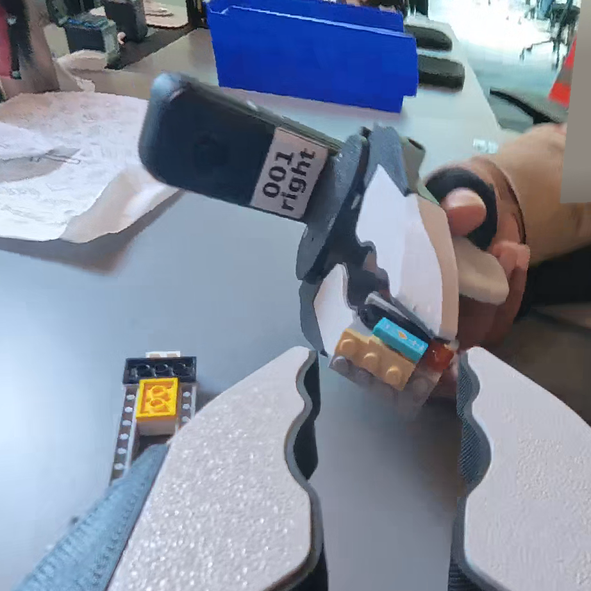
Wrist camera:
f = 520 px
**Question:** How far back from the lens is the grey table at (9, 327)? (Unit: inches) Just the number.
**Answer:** 12.2

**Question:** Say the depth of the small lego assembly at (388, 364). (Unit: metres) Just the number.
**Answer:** 0.133

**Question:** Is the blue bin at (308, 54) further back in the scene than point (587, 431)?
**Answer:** yes

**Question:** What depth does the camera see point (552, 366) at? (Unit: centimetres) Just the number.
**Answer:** 27.5

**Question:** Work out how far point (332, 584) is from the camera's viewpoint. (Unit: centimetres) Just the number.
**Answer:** 18.2

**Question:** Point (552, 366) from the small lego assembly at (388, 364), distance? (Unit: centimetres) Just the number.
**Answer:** 19.0

